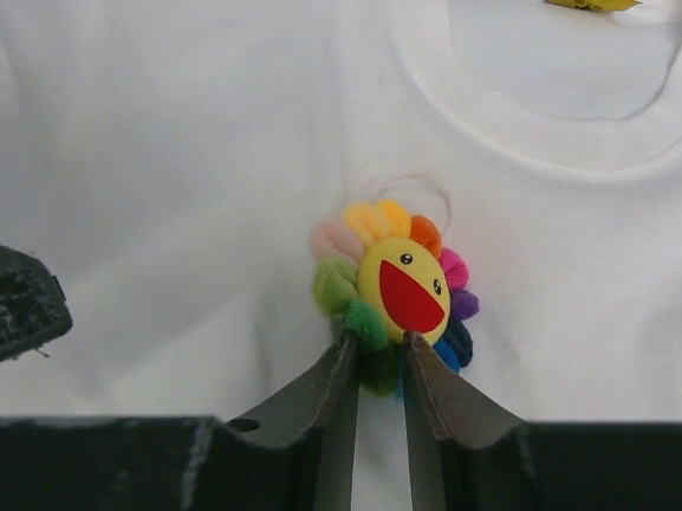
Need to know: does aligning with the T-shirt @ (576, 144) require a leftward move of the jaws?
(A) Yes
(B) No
B
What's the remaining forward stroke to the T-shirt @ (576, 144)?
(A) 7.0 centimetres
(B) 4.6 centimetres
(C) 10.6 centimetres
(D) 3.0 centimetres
C
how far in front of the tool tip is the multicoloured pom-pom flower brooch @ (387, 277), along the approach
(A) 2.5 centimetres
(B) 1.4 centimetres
B
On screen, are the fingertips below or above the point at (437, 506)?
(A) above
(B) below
A
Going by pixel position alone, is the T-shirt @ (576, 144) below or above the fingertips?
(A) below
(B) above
B
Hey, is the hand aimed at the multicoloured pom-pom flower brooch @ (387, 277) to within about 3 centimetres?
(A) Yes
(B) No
A
